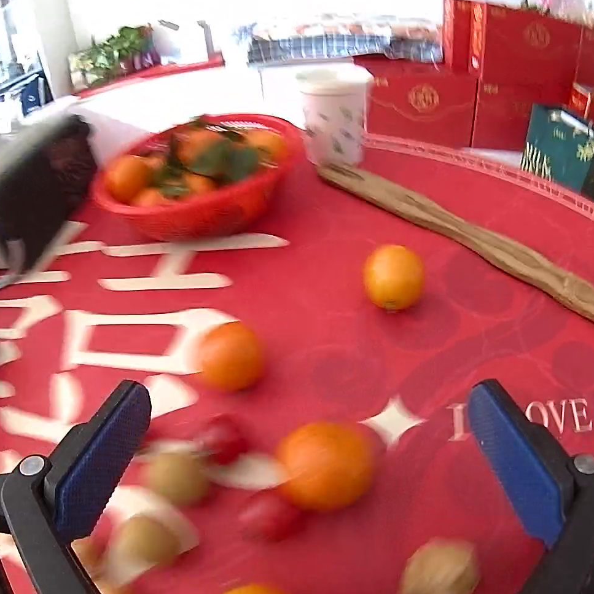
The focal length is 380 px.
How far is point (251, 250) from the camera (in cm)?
26.6
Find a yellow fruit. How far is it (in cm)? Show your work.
Pixel: (394, 271)
Endpoints: (393, 245), (393, 311)
Size in the image = 311 - 245 = 66 px
Real size: about 3.6 cm
Distance = focal length * real size / size in the image = 380 * 3.6 / 66 = 20.7 cm
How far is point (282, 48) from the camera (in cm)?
126.0
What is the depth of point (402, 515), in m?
0.134
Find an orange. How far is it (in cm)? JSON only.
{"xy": [328, 459], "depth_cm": 12.7}
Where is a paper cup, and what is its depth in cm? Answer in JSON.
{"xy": [335, 91], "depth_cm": 28.5}
